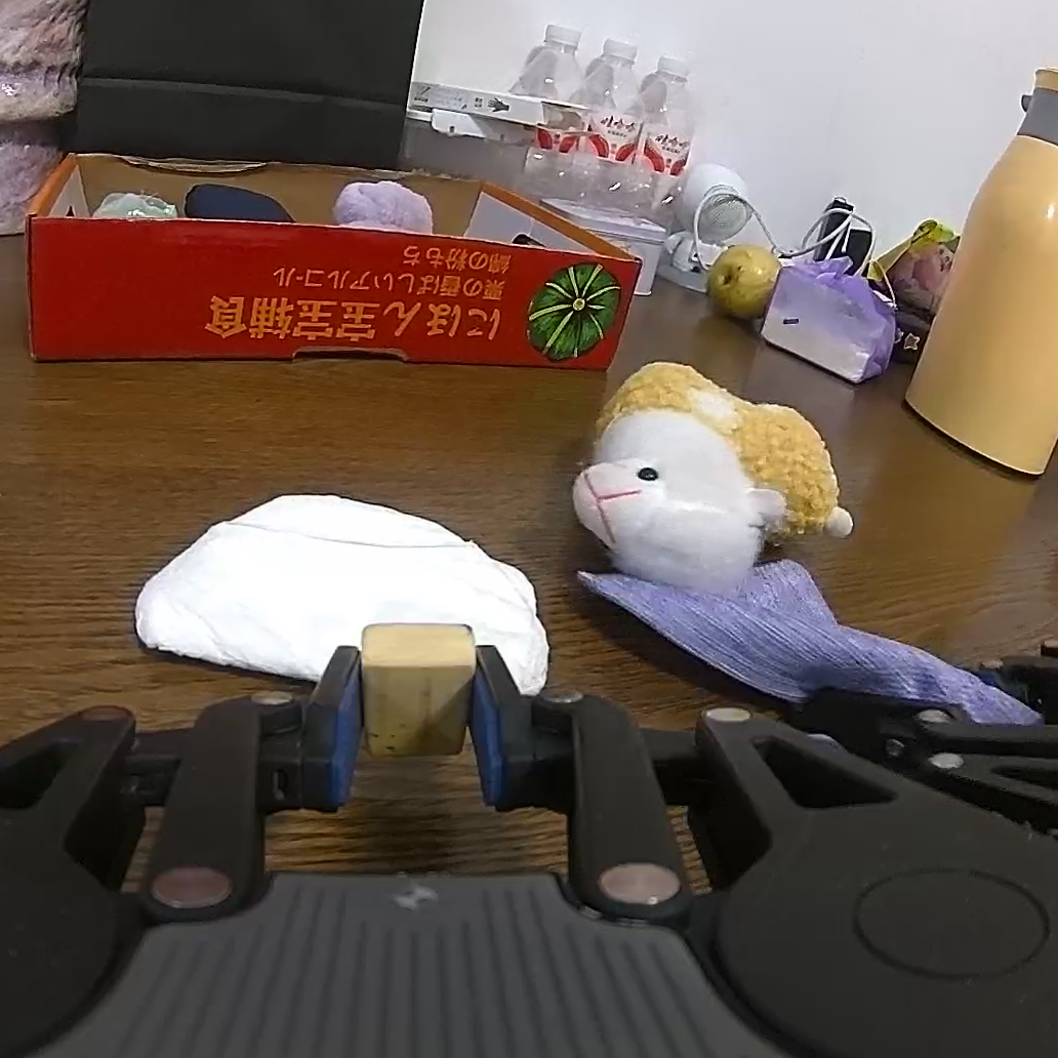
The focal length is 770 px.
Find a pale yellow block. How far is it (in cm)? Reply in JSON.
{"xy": [418, 668], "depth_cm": 13.5}
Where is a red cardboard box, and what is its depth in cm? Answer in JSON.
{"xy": [526, 289], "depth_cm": 39.9}
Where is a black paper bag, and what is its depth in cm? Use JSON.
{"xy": [253, 25], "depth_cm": 49.3}
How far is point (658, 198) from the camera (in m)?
0.697
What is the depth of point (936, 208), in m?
0.825
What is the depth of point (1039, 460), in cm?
45.6
